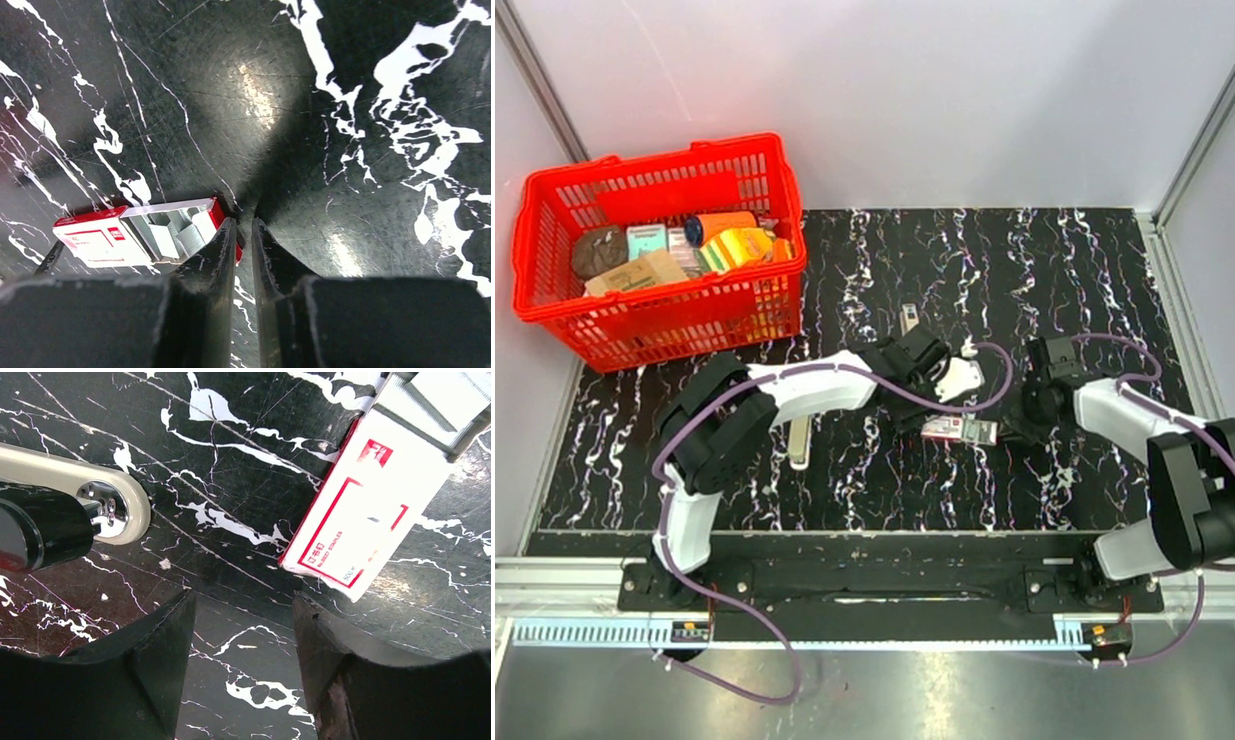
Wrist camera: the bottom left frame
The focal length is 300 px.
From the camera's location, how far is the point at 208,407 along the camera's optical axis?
12.7 centimetres

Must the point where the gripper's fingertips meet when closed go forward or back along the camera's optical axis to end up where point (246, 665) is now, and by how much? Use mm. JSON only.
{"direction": "forward", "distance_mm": 26}

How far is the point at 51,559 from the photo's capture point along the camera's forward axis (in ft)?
0.34

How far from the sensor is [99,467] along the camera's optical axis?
143 mm

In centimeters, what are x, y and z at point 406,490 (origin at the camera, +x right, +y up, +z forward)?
(6.1, 2.6, 11.3)

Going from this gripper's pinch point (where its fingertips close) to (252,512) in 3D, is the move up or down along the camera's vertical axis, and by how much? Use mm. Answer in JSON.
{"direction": "up", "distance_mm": 41}

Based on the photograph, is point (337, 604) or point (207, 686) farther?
point (207, 686)

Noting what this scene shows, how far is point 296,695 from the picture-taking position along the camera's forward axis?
177 mm

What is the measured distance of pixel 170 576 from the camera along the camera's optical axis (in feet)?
0.53

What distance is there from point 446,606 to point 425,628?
0.01m

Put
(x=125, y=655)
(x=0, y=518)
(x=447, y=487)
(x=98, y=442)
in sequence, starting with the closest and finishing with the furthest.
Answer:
1. (x=125, y=655)
2. (x=0, y=518)
3. (x=447, y=487)
4. (x=98, y=442)

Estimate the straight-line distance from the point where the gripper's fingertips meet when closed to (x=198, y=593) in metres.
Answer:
0.03

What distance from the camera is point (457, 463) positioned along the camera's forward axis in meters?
0.12

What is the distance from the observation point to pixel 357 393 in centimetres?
11.4

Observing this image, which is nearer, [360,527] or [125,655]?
[125,655]

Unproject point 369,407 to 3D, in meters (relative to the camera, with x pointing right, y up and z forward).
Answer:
(0.048, 0.059, 0.115)

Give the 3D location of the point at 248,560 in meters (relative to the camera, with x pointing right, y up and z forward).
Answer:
(0.001, -0.001, 0.150)

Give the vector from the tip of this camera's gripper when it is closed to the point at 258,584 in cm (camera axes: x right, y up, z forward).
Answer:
(0.8, 0.6, 0.5)

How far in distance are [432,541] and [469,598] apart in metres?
0.03

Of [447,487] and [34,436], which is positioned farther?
[34,436]

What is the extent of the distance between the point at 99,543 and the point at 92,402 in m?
0.07

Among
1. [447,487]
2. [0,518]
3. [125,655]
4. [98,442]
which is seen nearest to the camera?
[125,655]

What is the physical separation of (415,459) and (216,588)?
0.350ft

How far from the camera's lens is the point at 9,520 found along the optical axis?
0.09 meters

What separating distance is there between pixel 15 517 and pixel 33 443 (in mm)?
79

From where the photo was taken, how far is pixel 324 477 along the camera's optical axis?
12.8 cm

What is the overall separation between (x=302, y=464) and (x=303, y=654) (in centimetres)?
8.1
